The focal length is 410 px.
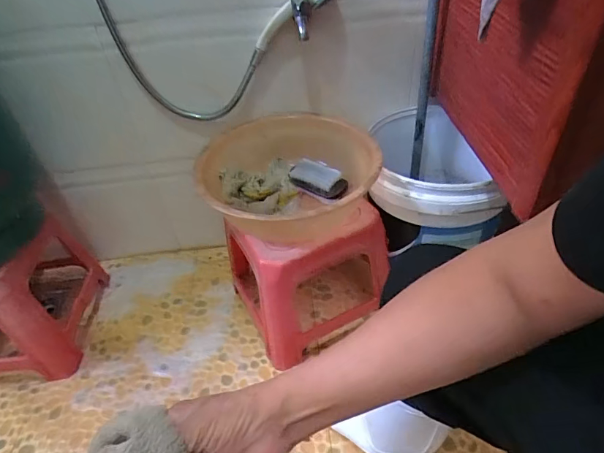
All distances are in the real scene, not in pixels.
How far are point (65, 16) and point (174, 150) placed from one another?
0.31m

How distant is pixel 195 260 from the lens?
3.689 feet

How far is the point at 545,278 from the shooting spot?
0.914ft

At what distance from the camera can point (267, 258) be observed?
0.72 metres

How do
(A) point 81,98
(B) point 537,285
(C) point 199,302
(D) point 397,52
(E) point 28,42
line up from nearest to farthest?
(B) point 537,285, (E) point 28,42, (A) point 81,98, (D) point 397,52, (C) point 199,302

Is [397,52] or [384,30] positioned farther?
[397,52]

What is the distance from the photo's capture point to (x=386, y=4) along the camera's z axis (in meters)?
0.75

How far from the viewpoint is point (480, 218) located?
749mm

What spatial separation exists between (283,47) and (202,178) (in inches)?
11.84

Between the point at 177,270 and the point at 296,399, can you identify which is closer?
the point at 296,399

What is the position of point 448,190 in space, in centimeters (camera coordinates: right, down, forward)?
(24.7, -6.1, 69.6)

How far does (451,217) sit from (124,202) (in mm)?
779

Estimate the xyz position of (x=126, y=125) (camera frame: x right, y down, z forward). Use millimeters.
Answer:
(-376, -216, 883)

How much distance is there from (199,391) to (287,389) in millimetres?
592

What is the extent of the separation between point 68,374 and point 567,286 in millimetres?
968

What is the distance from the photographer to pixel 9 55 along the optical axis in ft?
2.56

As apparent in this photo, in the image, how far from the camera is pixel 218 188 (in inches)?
30.02

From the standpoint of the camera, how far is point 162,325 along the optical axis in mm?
976

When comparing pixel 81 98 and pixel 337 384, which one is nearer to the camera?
pixel 337 384

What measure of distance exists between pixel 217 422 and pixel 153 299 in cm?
80.6

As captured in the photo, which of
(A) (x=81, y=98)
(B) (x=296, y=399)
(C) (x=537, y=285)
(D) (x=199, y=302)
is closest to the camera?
(C) (x=537, y=285)

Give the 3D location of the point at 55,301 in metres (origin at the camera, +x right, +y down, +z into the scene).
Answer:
(-0.648, 0.197, 1.088)

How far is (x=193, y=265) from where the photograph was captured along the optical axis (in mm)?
1111
